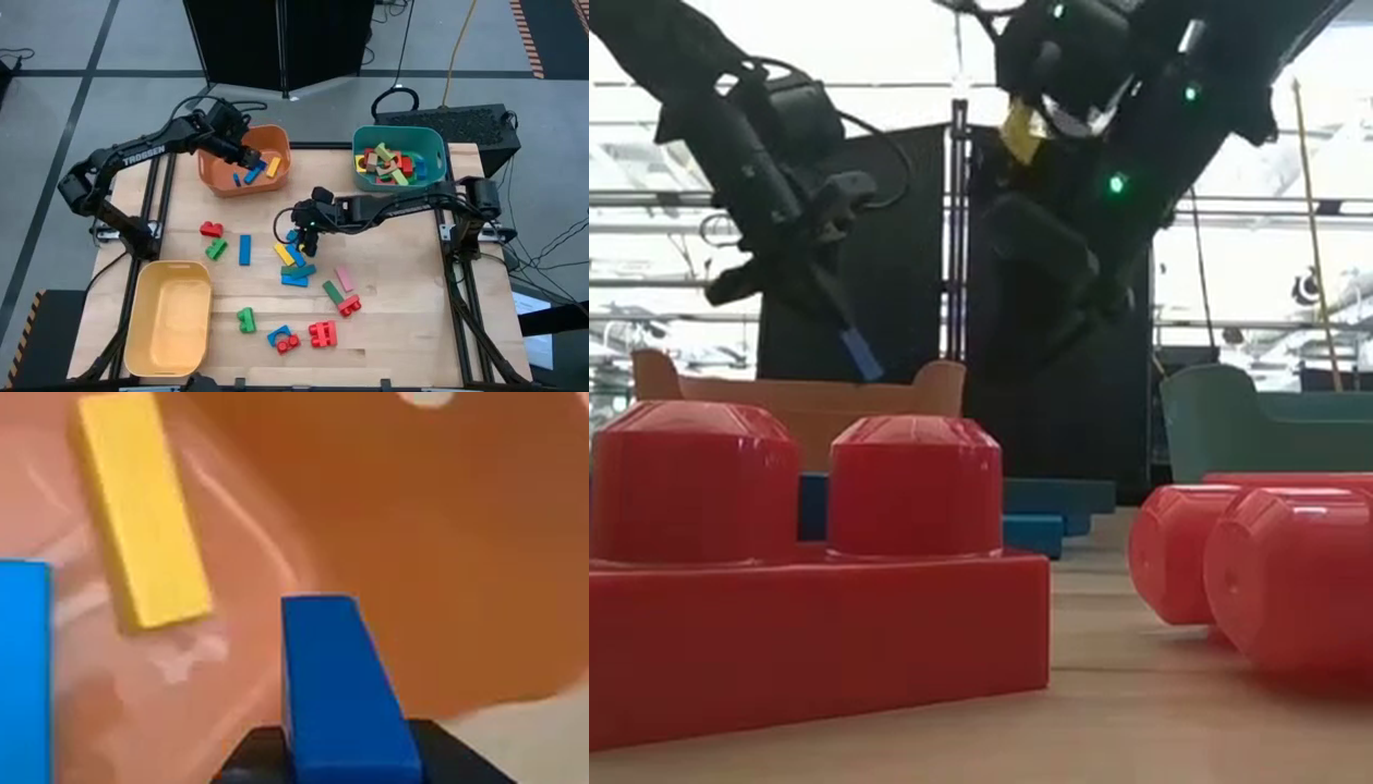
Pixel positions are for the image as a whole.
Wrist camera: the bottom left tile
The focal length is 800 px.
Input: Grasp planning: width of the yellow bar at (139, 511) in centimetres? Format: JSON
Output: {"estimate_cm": 2.8}
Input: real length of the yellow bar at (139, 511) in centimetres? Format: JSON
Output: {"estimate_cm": 7.2}
